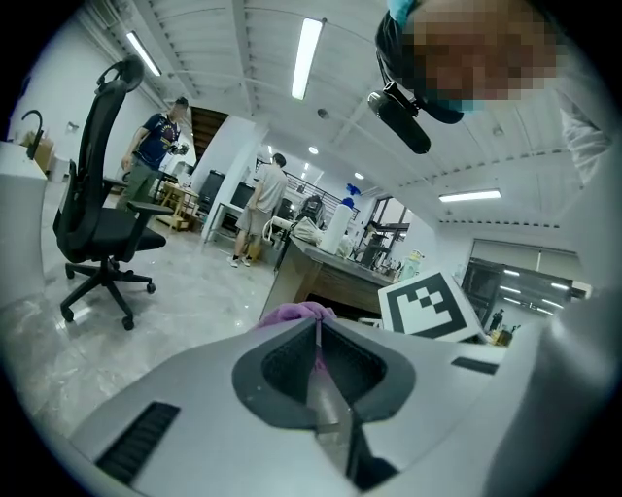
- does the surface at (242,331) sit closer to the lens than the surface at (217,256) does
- yes
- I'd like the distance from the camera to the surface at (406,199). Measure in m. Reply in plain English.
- Somewhere near 3.32 metres.
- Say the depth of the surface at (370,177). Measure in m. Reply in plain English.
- Around 3.06 metres.
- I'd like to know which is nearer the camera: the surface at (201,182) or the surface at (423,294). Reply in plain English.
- Looks like the surface at (423,294).
